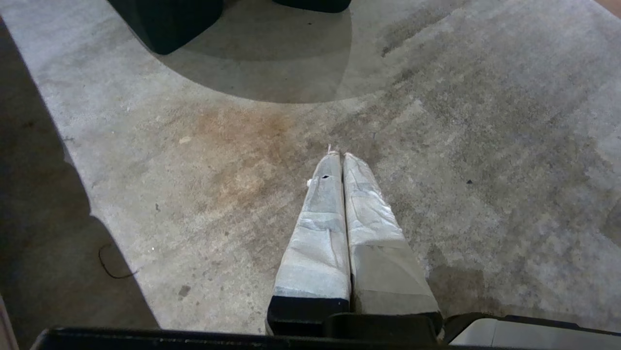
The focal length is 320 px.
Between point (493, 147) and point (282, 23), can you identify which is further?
point (282, 23)

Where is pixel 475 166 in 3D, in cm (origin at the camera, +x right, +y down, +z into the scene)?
(40.1, -3.1, 75.8)

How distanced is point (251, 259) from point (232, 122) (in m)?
0.337

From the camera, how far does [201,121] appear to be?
0.773 meters

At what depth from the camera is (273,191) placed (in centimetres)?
71.4

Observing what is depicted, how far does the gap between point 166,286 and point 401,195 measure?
542 millimetres

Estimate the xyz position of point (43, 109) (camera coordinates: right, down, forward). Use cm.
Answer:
(-66.1, -17.4, 77.5)

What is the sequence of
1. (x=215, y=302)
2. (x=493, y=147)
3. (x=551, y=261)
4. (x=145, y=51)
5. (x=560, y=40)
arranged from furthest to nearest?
(x=560, y=40) → (x=145, y=51) → (x=493, y=147) → (x=551, y=261) → (x=215, y=302)

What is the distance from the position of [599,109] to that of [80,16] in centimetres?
145.4

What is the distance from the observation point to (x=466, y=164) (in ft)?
2.489

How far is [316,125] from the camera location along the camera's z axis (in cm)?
78.0

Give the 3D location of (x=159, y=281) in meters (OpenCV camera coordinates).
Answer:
(-0.306, 0.207, 0.637)

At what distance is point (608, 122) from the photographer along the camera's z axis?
82.3 cm

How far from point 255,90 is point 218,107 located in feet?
0.340

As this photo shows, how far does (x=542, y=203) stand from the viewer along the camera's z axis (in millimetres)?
732

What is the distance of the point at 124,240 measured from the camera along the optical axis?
2.177 feet

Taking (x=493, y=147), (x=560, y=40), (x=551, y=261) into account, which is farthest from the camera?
(x=560, y=40)

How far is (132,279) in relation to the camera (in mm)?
637

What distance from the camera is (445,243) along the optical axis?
68.8 centimetres

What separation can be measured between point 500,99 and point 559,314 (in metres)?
0.525

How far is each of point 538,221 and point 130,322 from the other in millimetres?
894

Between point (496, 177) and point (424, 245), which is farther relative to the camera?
point (496, 177)
